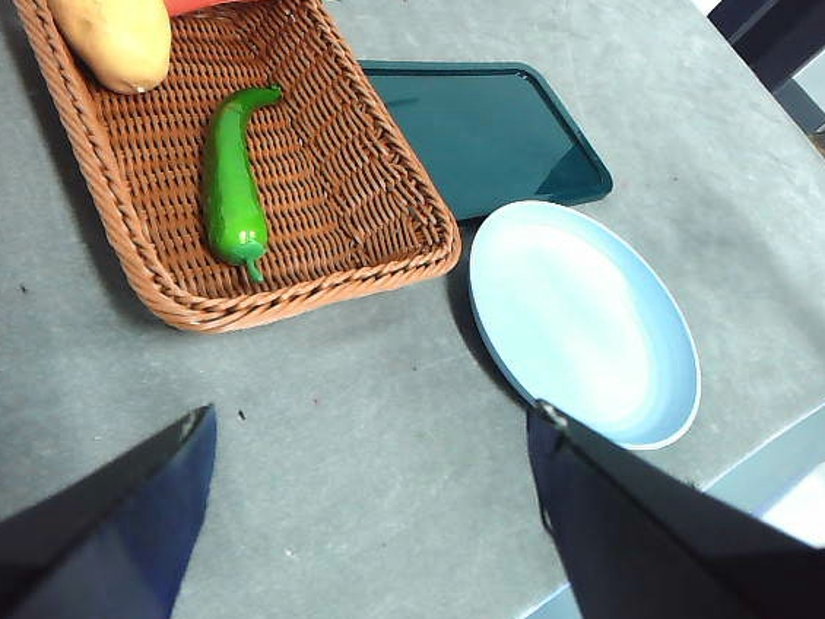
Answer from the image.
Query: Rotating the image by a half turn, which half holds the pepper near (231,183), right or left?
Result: Right.
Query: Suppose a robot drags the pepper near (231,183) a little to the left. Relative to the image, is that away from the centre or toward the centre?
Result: Away from the centre.
